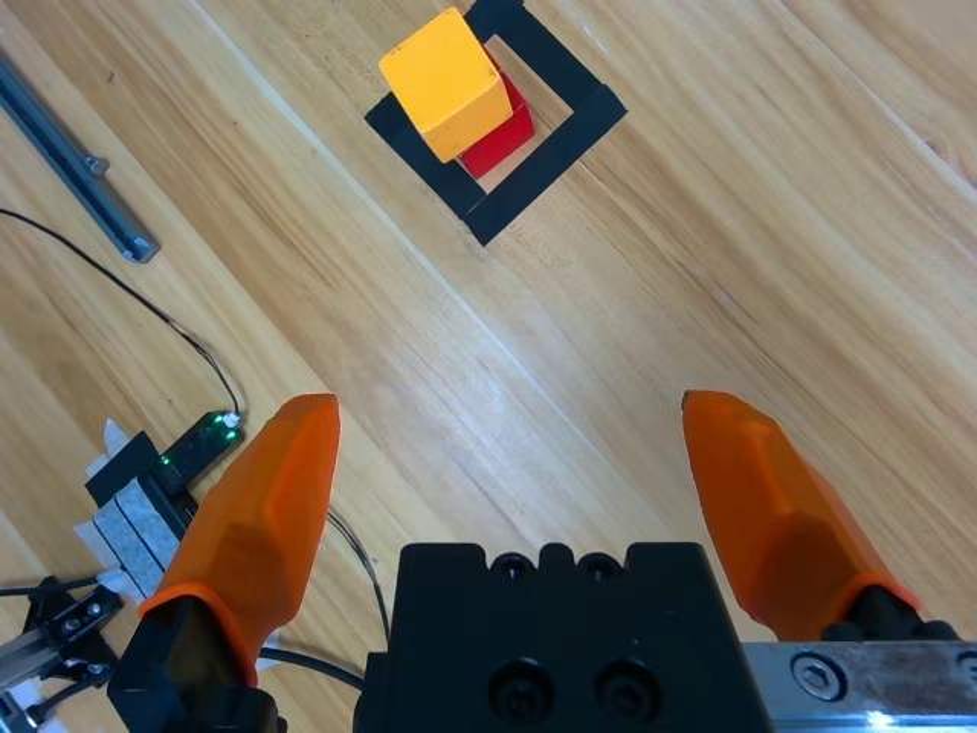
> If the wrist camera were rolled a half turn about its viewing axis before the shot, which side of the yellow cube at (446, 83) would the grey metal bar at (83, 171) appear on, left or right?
right
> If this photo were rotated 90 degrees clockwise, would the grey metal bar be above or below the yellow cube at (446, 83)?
above
